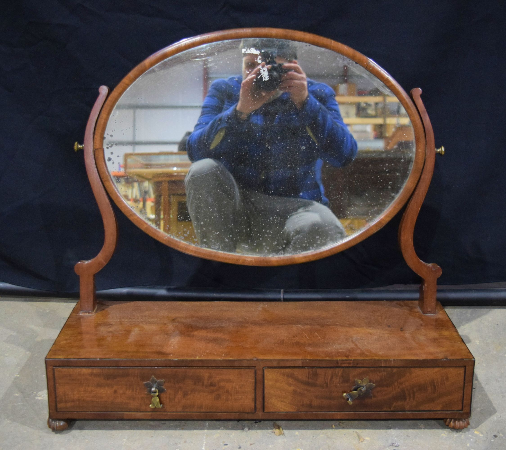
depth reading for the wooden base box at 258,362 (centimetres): 99.8
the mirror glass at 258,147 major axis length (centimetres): 43.0
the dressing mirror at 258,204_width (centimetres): 53.3
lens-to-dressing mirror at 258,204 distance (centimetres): 107.8
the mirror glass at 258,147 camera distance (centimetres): 106.5
